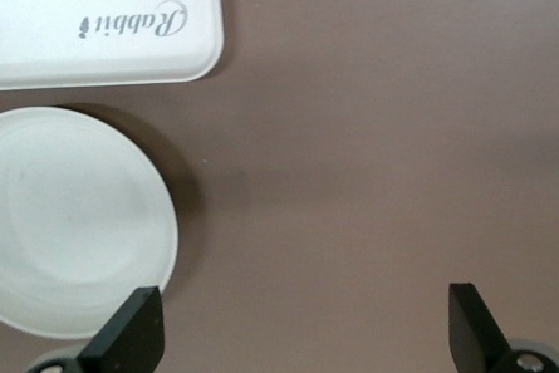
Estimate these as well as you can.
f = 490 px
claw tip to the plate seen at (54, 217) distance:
34 cm
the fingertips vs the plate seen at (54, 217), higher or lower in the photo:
lower
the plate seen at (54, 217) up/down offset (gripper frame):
down 6 cm
